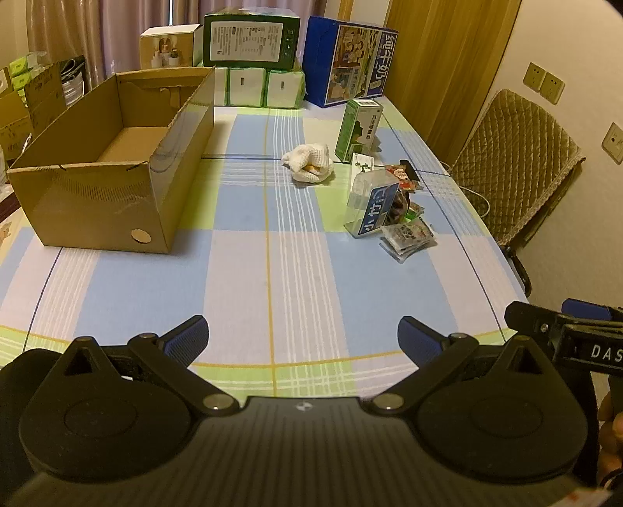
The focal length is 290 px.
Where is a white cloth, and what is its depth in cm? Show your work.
Position in the image: (310, 164)
Endpoints: (306, 144), (307, 182)
Size in the image = sqrt((307 - 306)**2 + (182 - 144)**2) = 38 px
Real size ~ 5.9 cm
Distance = focal length * real size / size in the image = 290 * 5.9 / 38 = 45.0 cm
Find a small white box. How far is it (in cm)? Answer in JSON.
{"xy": [247, 83], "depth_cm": 57.0}
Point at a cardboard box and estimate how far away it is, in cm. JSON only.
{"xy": [107, 176], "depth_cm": 22.8}
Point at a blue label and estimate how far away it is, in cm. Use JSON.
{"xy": [381, 197], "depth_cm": 35.1}
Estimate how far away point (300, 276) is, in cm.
33.5
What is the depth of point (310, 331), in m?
0.291
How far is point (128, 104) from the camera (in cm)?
46.3
